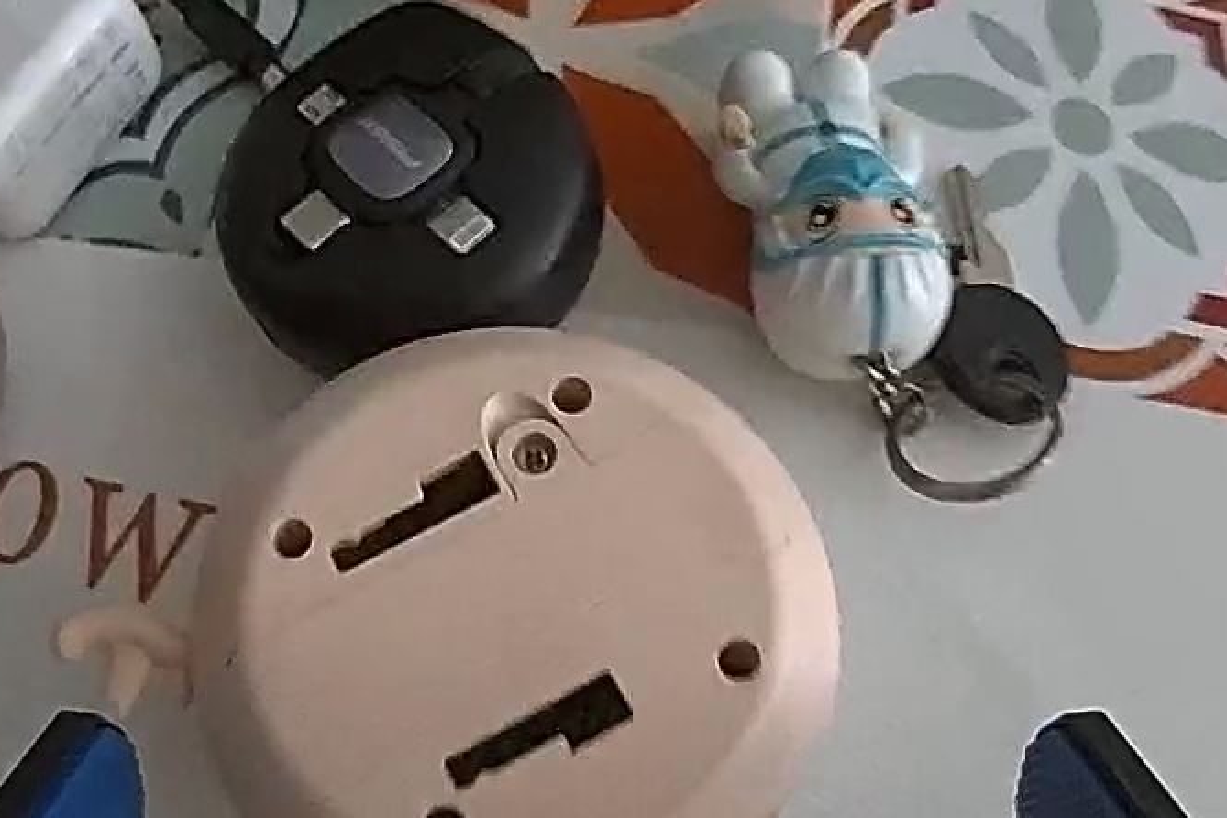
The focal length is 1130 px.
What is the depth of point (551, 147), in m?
0.15
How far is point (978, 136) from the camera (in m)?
0.17
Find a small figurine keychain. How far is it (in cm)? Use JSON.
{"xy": [859, 292], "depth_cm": 13.4}
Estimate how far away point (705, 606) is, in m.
0.11
